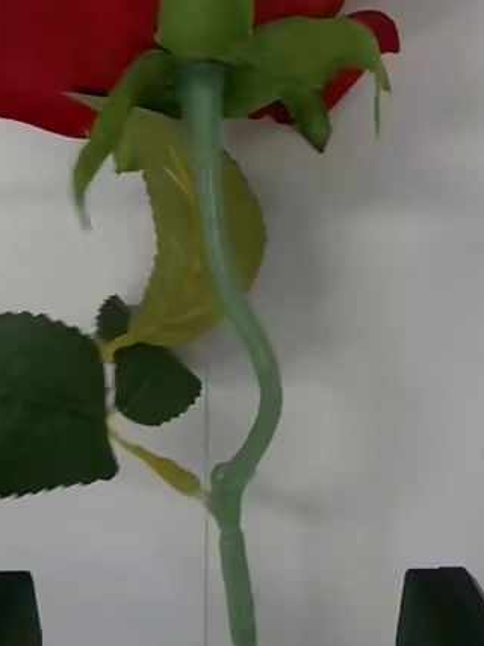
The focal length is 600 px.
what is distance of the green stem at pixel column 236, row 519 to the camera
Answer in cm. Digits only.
16
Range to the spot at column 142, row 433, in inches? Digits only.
7
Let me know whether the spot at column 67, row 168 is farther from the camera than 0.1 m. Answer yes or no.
yes
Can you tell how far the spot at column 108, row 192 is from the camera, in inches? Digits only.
6
